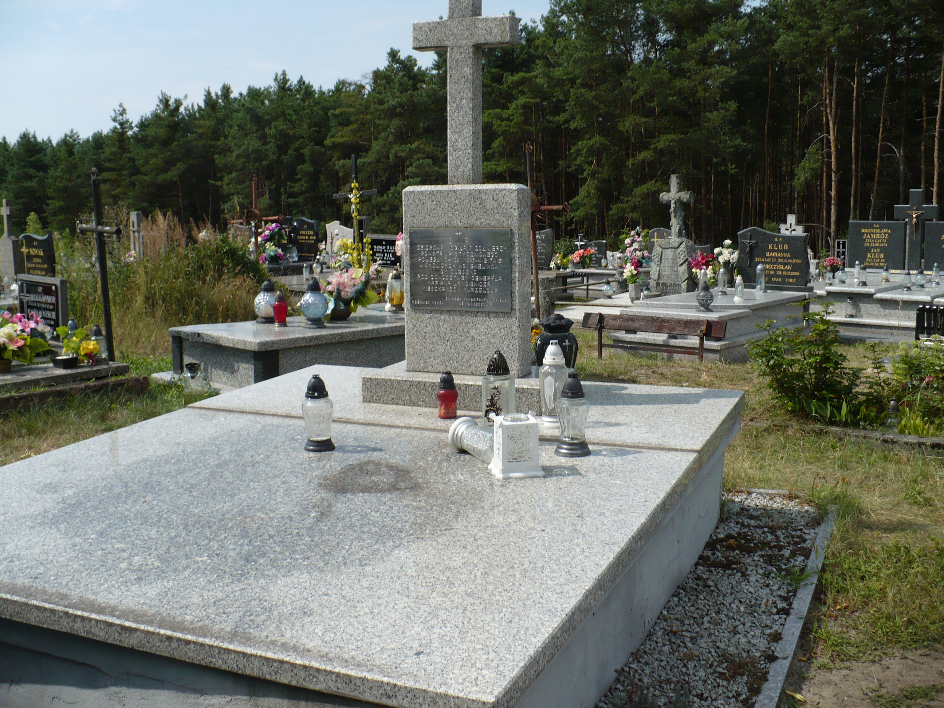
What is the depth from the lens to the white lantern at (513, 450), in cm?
316.3
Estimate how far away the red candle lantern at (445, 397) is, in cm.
426.7
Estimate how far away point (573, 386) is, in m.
3.320
